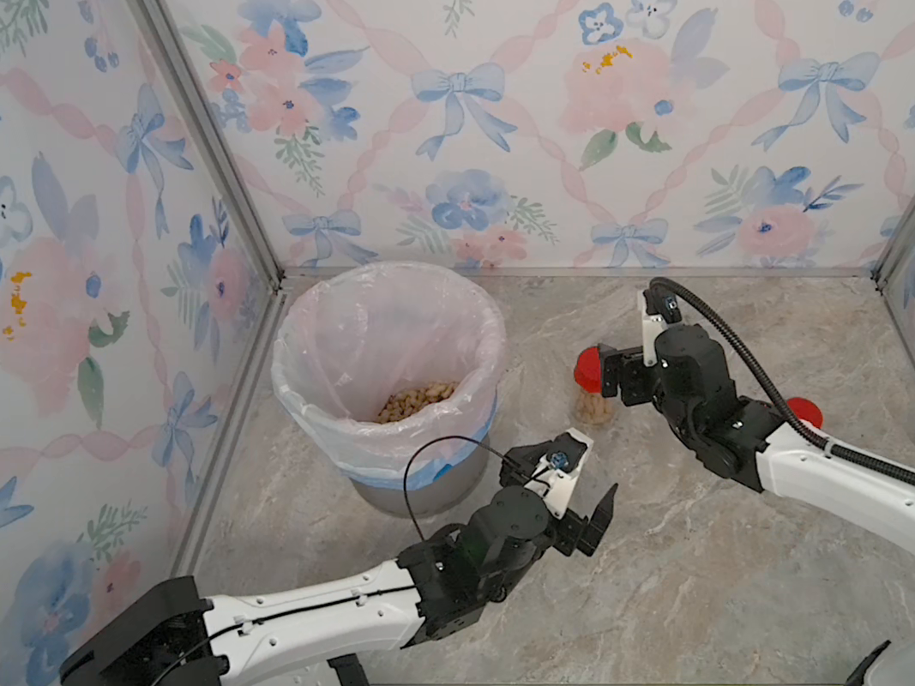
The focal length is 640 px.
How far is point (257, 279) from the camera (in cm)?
124.1
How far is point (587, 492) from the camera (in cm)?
95.4
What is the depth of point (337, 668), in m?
0.662
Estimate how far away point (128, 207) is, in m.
0.839
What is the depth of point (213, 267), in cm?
106.9
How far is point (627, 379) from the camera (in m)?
0.767
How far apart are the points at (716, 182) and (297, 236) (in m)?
0.772
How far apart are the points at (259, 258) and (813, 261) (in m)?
1.067
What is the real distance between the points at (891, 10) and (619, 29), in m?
0.375
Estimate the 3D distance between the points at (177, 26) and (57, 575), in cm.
73.0
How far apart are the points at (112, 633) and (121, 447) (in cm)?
45.4
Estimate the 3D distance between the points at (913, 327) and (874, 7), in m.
0.585
